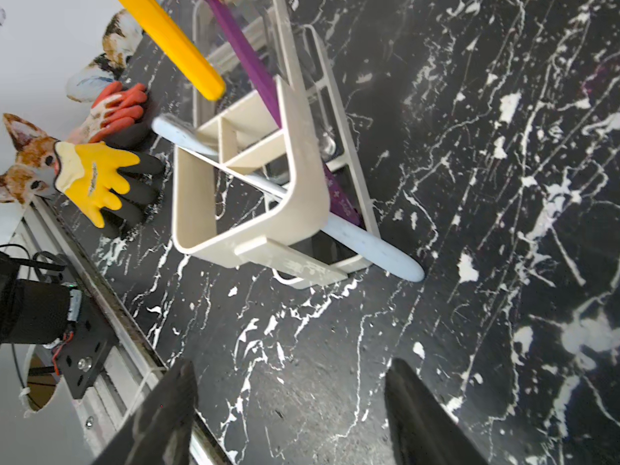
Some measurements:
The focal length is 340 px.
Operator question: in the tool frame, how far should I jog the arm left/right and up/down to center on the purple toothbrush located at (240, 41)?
2.5 cm to the left / 7.2 cm up
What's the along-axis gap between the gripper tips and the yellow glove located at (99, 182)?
32.4 cm
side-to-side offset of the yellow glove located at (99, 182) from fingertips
24.8 cm to the left
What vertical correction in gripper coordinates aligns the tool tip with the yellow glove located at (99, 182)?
10.5 cm down
